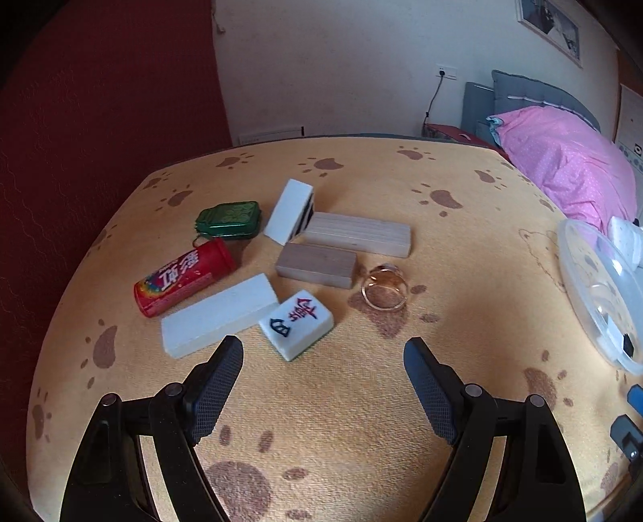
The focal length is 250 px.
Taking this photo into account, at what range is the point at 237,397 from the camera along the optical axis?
0.437ft

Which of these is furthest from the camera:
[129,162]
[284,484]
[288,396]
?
[129,162]

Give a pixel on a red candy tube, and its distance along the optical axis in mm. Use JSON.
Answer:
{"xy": [183, 275], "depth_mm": 170}

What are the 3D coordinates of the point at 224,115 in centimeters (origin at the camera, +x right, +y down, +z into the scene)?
(-56.2, -90.7, 113.8)

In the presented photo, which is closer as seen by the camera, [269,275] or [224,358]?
[224,358]

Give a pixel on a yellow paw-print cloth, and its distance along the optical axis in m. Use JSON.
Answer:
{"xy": [362, 422], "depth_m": 0.122}

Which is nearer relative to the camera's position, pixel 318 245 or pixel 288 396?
pixel 288 396

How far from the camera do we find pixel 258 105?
3.833ft

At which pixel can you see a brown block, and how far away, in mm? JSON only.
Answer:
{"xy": [316, 265], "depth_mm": 184}

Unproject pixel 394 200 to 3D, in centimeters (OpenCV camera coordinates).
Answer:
(8.0, -8.0, 25.9)

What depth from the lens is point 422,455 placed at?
104 millimetres

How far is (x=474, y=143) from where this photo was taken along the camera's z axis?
102.0 centimetres

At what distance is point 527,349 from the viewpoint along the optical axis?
0.136m

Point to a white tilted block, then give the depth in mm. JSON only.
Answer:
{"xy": [288, 211], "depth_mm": 217}

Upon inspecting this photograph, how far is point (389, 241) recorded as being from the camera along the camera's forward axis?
19.6cm

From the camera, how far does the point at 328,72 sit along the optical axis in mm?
1068

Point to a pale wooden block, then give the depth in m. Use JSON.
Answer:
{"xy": [358, 235], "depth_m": 0.203}

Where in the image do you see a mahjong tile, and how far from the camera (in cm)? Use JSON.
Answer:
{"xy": [296, 323], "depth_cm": 14.6}

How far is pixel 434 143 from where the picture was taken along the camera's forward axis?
0.396 meters

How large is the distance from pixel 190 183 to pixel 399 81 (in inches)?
56.76

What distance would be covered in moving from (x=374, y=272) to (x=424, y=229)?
0.094 meters

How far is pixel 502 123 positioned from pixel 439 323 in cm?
157.3

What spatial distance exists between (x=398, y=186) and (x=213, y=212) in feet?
0.699
